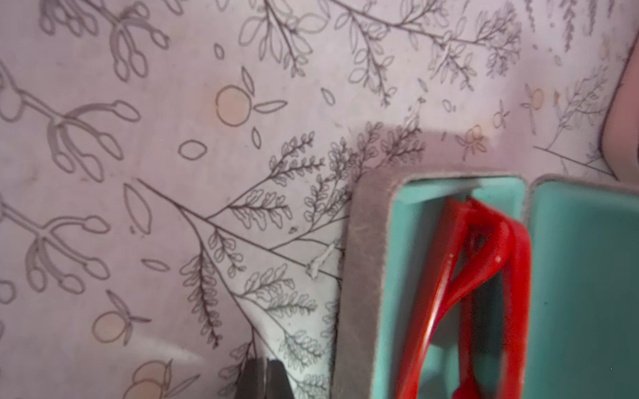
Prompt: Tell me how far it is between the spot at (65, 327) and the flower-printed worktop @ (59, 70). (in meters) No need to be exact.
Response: about 0.05 meters

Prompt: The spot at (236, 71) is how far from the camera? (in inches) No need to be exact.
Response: about 3 inches

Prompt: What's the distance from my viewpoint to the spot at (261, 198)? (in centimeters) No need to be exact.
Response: about 9 centimeters

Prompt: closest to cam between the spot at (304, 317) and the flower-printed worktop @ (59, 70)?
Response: the flower-printed worktop @ (59, 70)

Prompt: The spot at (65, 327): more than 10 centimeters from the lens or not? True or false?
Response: false

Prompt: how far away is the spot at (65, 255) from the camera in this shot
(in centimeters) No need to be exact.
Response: about 7 centimeters

